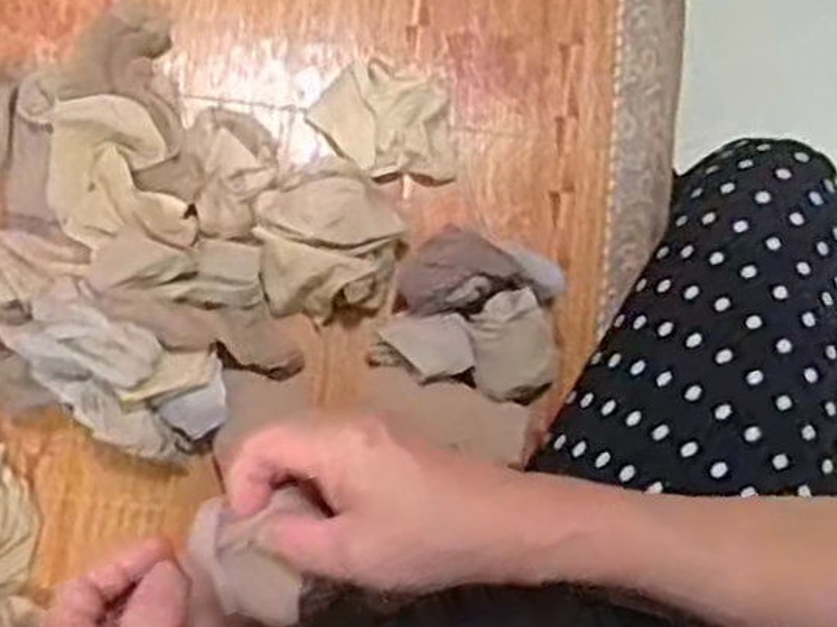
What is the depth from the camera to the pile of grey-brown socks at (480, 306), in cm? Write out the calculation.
Edge pixels: (393, 291), (558, 346)
Real size parallel to the image plane: about 10.3 cm
Size in the image = sqrt((558 - 393)^2 + (346 - 291)^2) = 174 px
Focal length: about 1010 px
Distance from the camera = focal length * real size / size in the image = 1010 * 10.3 / 174 = 59.8 cm
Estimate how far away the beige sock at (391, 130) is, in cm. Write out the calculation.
Edge pixels: (307, 121), (452, 122)
Real size parallel to the image plane: about 9.1 cm
Size in the image = sqrt((452 - 307)^2 + (122 - 121)^2) = 145 px
Distance from the camera = focal length * real size / size in the image = 1010 * 9.1 / 145 = 63.4 cm
